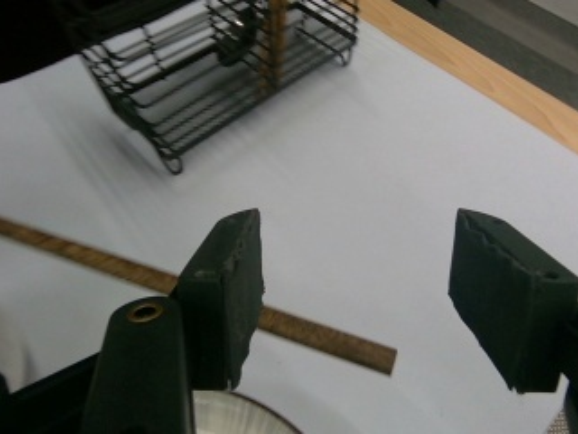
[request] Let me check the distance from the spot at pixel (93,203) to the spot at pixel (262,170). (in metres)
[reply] about 0.124 m
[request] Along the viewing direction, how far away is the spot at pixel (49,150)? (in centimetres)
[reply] about 32.3 cm
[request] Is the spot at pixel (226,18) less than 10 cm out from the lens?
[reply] no
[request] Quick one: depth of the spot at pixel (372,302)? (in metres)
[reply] about 0.247 m
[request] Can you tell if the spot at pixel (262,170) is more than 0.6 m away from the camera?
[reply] no
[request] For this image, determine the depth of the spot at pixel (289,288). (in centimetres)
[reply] about 25.5 cm
